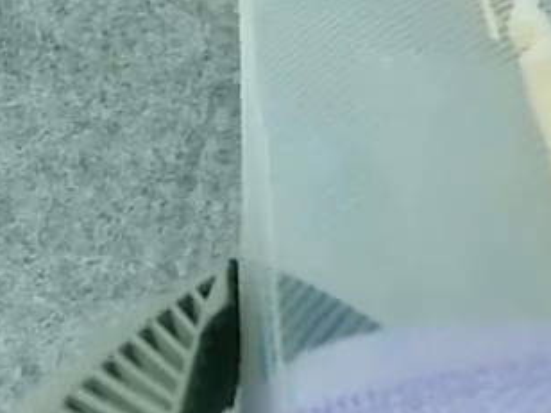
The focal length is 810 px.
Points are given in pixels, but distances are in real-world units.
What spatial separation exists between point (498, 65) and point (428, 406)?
157mm

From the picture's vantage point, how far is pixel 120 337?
112mm

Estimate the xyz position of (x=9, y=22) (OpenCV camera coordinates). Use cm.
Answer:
(-8.3, -5.8, 25.3)

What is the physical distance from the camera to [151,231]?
257 mm

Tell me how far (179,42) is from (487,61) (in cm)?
9.5

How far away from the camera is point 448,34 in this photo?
8.87 inches

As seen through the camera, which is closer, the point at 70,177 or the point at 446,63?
the point at 446,63

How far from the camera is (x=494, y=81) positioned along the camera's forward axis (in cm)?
22.2

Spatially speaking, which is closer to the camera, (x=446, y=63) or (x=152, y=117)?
(x=446, y=63)

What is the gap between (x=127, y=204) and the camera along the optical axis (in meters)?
0.26

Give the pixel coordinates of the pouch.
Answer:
(451,138)

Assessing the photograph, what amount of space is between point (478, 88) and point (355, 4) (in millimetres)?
42

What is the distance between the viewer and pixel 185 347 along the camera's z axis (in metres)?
0.11

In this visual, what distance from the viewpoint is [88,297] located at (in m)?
0.26

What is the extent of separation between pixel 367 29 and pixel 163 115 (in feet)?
0.23

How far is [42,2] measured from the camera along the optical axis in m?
0.25

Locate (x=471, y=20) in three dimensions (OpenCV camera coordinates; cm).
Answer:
(5.6, -5.3, 22.6)

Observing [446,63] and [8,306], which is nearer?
[446,63]
